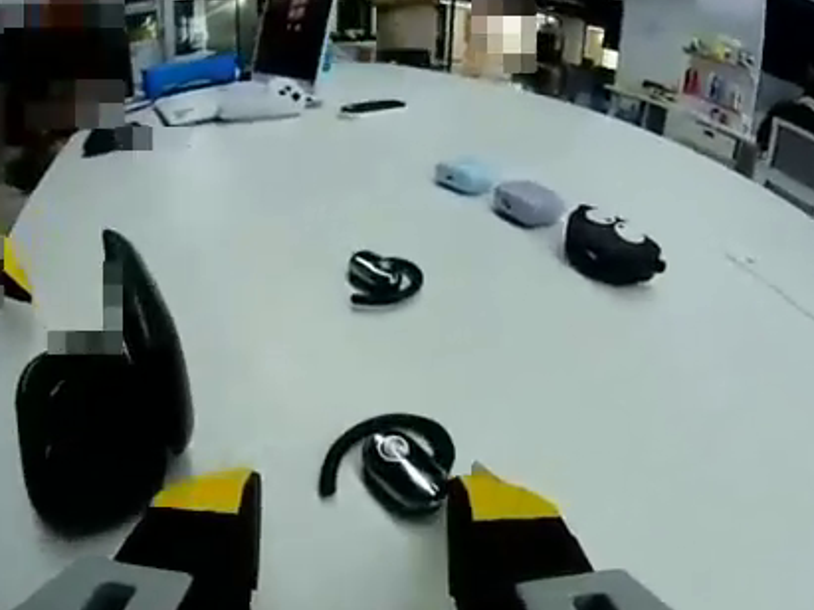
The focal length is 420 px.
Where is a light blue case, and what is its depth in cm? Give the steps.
Pixel: (462, 175)
Endpoints: (434, 177), (494, 177)
Apparent size = 494 - 434 = 60 px
Physical size: about 5.2 cm
Distance = focal length * physical size / apparent size = 420 * 5.2 / 60 = 36.4 cm
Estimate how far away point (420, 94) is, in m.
0.82
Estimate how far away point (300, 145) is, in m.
0.46
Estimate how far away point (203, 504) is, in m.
0.08
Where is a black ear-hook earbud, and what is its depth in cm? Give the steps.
Pixel: (383, 282)
Endpoints: (349, 278), (422, 278)
Apparent size = 422 - 349 = 73 px
Physical size: about 3.9 cm
Distance = focal length * physical size / apparent size = 420 * 3.9 / 73 = 22.4 cm
